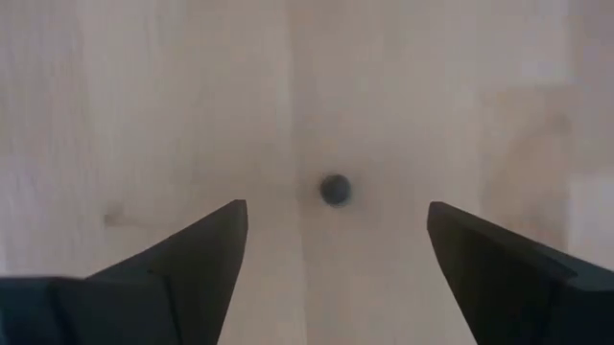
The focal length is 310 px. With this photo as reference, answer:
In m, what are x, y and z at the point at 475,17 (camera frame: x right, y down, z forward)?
(0.081, -0.075, 0.151)

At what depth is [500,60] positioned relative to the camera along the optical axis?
0.503ft

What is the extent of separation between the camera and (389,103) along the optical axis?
15.1cm

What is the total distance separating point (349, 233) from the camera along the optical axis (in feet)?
0.510

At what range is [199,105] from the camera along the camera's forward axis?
145mm

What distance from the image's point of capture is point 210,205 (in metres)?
0.149

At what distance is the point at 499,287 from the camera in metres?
0.072

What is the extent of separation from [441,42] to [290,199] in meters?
0.106

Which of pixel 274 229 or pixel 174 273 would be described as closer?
pixel 174 273

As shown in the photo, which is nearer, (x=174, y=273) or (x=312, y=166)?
(x=174, y=273)

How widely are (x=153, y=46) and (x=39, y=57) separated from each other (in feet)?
0.162

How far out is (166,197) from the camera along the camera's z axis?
0.147 meters

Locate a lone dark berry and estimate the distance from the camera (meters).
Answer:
[335,188], 0.153 meters

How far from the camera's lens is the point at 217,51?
0.143 metres

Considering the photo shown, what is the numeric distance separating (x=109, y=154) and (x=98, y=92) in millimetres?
29

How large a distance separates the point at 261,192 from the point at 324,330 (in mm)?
78

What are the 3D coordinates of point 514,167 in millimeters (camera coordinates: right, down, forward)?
(106, -3, 159)
